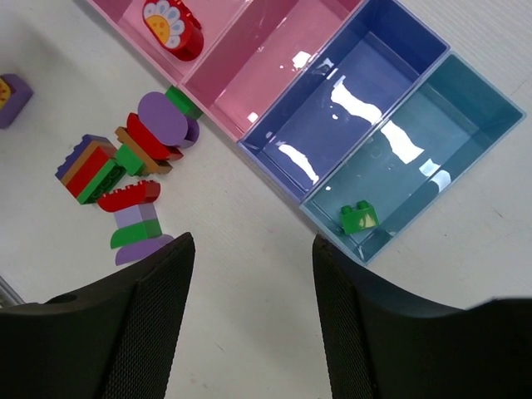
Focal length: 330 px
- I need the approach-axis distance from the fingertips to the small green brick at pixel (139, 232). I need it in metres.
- 0.116 m.
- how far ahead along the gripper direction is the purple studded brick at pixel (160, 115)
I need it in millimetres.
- 201 mm.
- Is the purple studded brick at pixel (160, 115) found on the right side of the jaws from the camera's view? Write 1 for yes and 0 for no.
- 0
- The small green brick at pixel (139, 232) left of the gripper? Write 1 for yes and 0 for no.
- 1
